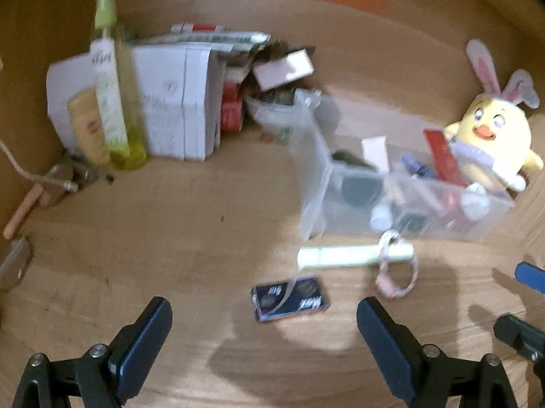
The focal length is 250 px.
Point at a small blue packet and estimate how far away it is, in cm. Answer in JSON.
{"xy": [291, 304], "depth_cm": 16.4}
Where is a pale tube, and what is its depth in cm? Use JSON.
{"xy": [337, 256], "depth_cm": 18.7}
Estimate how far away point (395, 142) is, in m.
0.299
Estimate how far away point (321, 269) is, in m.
0.193
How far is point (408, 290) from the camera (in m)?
0.177
